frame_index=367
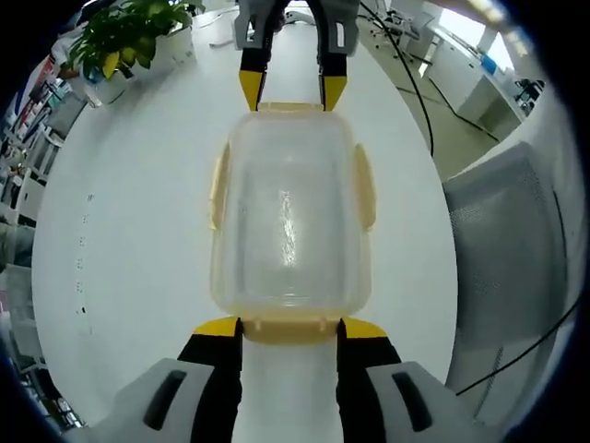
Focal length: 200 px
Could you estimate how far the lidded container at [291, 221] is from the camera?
About 19.4 centimeters

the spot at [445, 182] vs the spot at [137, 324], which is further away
The spot at [445, 182]

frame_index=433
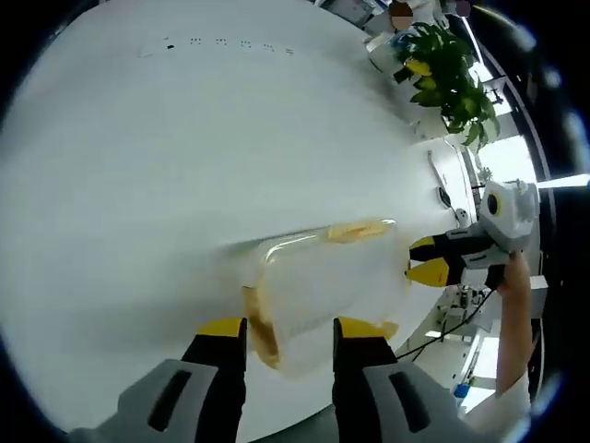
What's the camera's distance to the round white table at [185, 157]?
About 16.5 centimeters

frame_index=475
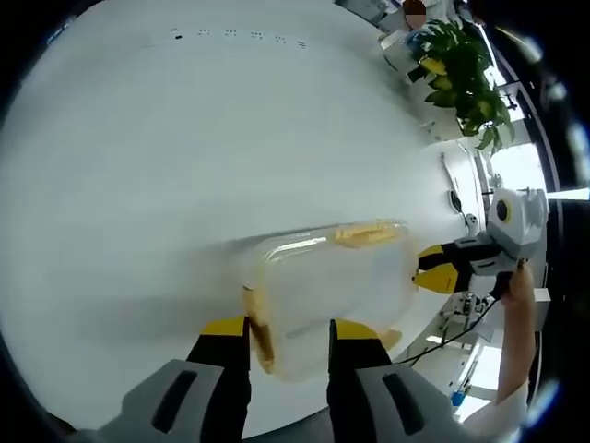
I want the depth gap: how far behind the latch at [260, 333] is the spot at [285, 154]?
About 9.5 centimeters

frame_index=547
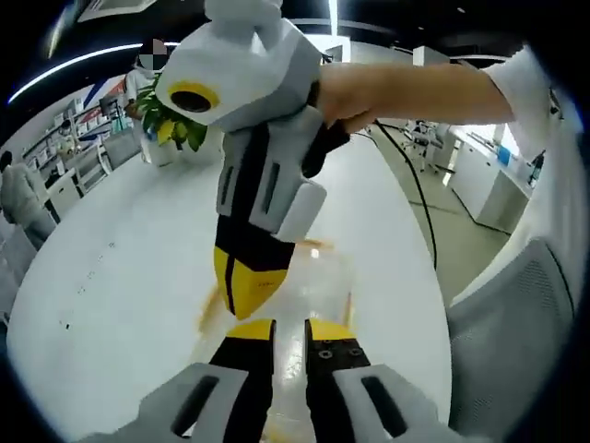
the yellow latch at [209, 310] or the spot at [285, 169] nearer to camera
The spot at [285, 169]

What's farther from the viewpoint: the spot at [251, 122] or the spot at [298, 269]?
The spot at [298, 269]

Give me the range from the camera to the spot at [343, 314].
About 20.7 centimeters

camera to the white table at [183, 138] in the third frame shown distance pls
About 15.3 centimeters

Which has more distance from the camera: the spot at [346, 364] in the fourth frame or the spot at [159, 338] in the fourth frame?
The spot at [159, 338] in the fourth frame

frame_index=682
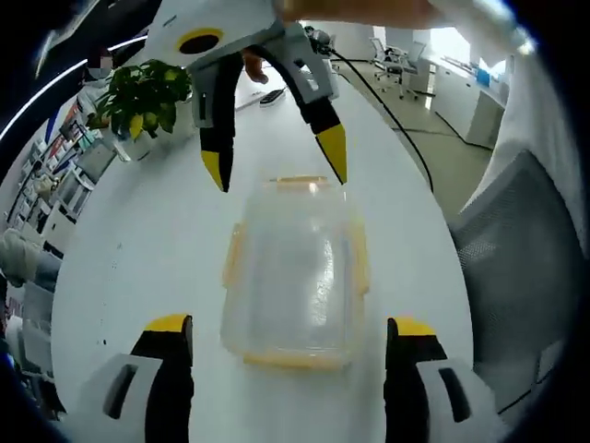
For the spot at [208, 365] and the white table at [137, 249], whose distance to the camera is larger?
The white table at [137, 249]

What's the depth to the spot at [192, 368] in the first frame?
About 5.3 centimeters

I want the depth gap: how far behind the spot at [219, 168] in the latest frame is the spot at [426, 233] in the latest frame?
About 5.9 centimeters

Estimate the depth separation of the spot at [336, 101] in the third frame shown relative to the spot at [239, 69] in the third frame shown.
About 6.4 centimeters

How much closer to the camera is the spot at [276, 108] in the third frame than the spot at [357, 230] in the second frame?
6.3 centimeters

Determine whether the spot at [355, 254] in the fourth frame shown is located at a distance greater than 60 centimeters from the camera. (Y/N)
N

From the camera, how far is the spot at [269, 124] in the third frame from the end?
About 19.4 centimeters

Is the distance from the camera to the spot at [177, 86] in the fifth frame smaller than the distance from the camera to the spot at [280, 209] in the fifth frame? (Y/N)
N

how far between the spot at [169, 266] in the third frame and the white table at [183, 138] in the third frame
About 12.0 centimeters

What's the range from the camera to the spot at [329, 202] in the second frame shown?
About 24.4 centimeters

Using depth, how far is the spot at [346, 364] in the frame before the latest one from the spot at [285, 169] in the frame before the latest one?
About 8.9 centimeters

